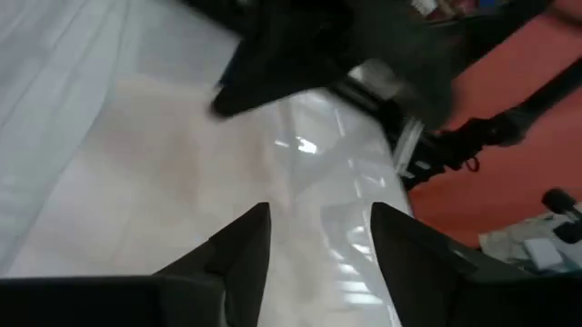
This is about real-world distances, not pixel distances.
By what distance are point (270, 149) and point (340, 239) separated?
4.84 inches

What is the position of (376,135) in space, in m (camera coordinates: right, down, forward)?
(0.144, -0.055, 0.518)

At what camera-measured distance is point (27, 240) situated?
0.15 meters

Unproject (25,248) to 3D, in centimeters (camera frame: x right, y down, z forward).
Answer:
(-13.8, 4.2, 15.0)

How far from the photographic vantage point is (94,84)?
222 millimetres

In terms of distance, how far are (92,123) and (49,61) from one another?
0.06 m

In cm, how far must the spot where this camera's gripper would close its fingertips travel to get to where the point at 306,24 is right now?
10.3

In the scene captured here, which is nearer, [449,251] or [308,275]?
[449,251]

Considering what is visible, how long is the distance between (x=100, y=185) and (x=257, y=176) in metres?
0.13

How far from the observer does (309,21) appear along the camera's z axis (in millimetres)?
153

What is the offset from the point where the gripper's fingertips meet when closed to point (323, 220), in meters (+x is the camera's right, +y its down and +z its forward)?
(0.021, 0.038, 0.205)

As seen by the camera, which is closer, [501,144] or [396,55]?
[396,55]

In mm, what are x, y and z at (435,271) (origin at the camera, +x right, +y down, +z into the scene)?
(30, 22, 63)

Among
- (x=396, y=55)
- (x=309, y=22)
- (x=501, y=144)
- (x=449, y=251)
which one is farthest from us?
(x=501, y=144)

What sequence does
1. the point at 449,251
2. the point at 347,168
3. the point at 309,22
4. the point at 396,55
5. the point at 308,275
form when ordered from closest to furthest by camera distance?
1. the point at 449,251
2. the point at 396,55
3. the point at 309,22
4. the point at 308,275
5. the point at 347,168

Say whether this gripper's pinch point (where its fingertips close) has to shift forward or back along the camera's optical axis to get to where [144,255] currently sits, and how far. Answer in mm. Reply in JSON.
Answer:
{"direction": "forward", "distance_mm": 76}

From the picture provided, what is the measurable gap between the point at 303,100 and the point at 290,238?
21.9 centimetres

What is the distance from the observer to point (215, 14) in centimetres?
37.5

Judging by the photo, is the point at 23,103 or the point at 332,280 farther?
the point at 332,280

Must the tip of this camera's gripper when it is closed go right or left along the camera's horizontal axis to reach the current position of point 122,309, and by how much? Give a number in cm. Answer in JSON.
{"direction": "left", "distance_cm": 3.2}

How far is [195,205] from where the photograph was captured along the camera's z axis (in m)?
0.23

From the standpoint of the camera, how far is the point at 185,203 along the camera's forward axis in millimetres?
223

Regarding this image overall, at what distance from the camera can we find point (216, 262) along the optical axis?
0.209 feet

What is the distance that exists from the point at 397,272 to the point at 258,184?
8.27 inches

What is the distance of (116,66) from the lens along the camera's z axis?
0.799 feet

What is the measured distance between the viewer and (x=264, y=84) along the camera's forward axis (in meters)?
0.17

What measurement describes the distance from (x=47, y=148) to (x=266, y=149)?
18.3cm
